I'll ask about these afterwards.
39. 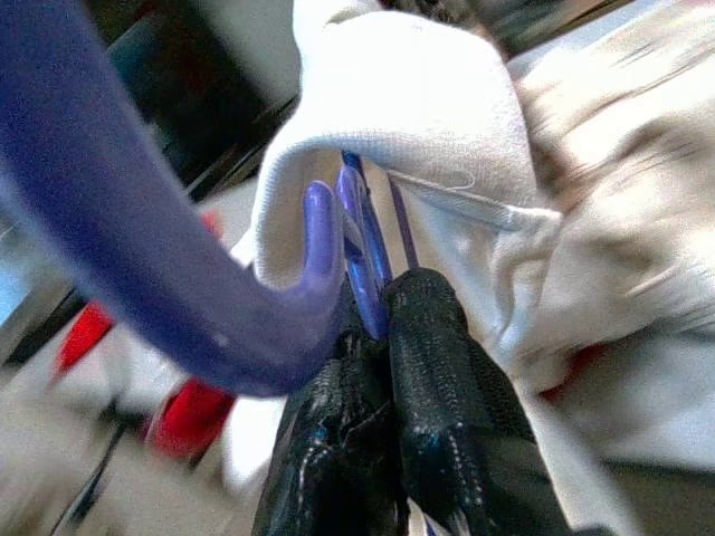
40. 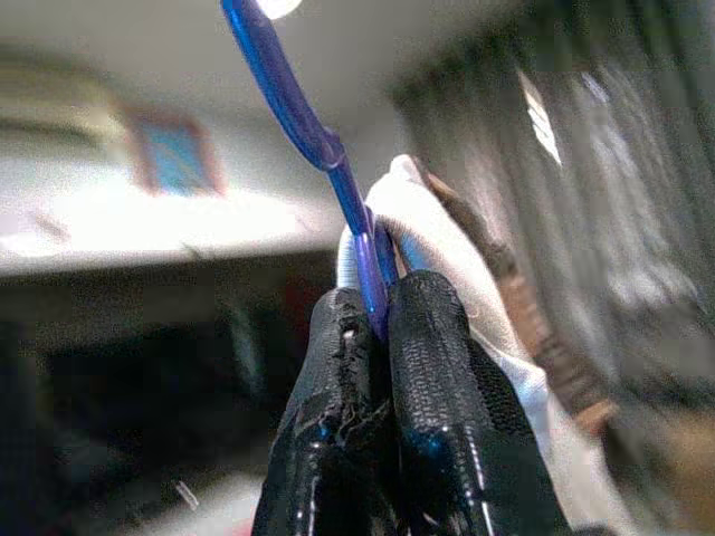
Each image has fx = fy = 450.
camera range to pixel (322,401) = 6.1 cm
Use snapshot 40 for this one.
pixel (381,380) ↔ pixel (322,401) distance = 1.2 cm
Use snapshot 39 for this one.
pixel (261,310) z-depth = 6.3 cm
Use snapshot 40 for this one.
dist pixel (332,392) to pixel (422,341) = 1.6 cm
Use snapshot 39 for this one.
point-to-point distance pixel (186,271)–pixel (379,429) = 3.3 cm
